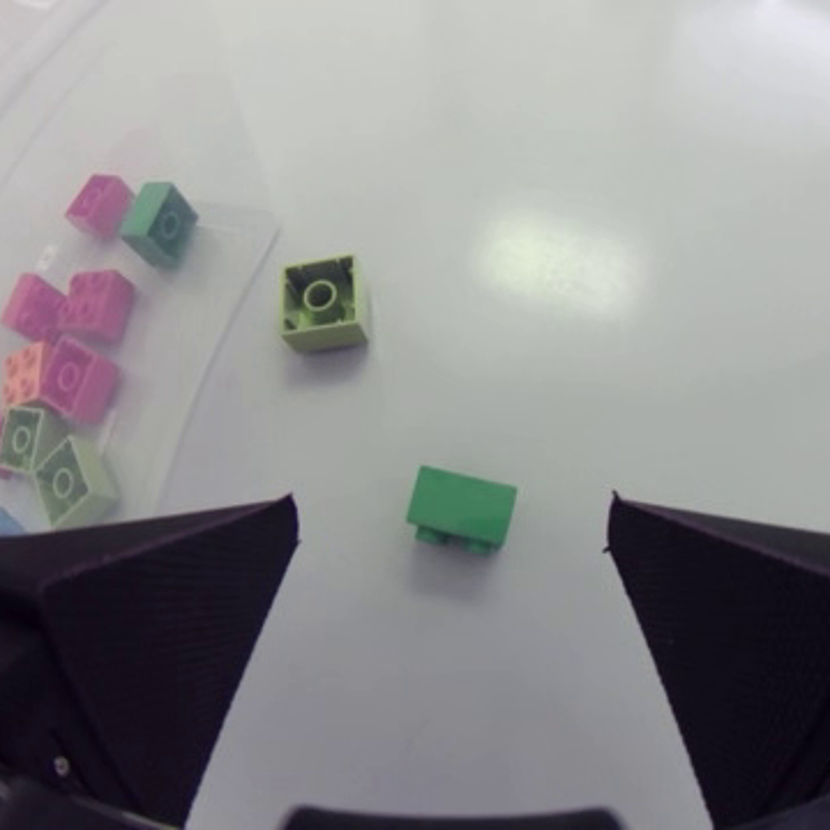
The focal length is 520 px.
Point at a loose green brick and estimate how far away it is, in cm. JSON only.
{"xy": [462, 506], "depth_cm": 15.8}
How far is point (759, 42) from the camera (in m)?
0.272
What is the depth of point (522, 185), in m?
0.234
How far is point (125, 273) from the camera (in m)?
0.147
